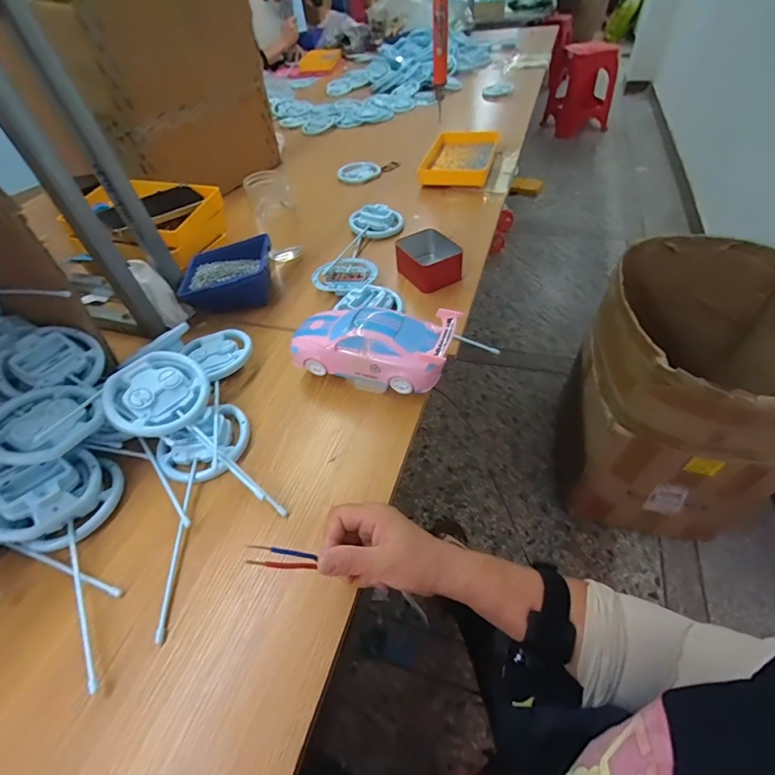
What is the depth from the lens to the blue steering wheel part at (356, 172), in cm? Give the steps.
Edges: (337, 173), (382, 173)
Actual size parallel to the image plane ≈ 10.5 cm
Size in the image = 382 - 337 = 45 px
Focal length ≈ 400 px
Distance = focal length * actual size / size in the image = 400 * 10.5 / 45 = 93.3 cm
